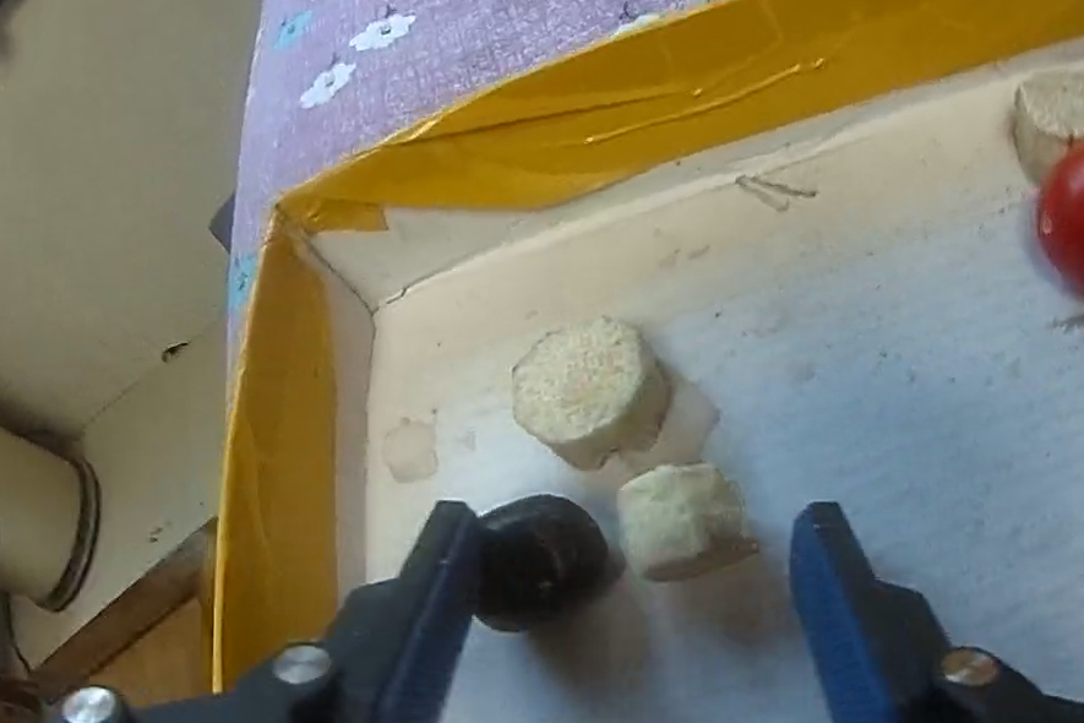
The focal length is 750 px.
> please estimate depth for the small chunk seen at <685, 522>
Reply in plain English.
Looks like 0.115 m.
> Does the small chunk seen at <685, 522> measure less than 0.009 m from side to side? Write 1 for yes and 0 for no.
0
